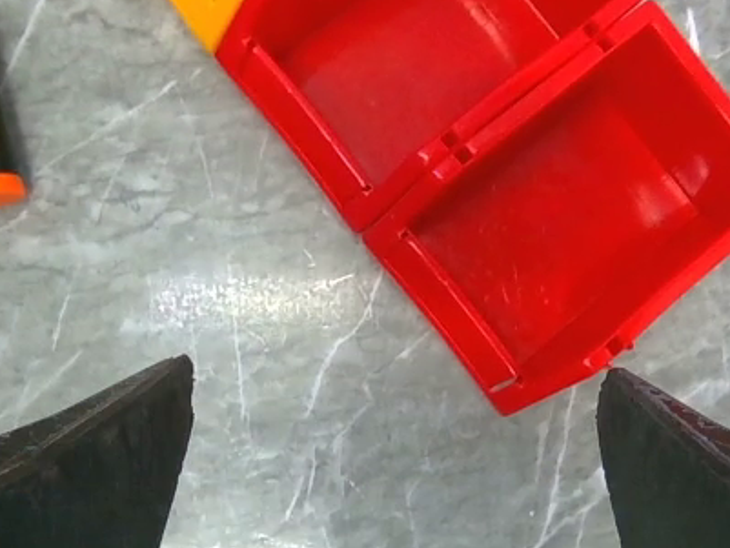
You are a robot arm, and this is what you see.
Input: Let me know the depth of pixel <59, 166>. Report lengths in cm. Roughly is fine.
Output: 40 centimetres.
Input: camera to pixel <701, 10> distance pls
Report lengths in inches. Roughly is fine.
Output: 17 inches.
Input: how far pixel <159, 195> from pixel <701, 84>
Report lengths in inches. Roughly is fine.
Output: 11 inches.
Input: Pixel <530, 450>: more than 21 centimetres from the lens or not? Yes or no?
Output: Yes.
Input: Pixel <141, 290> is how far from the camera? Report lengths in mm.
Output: 395 millimetres.
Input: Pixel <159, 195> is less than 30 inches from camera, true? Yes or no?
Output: Yes.
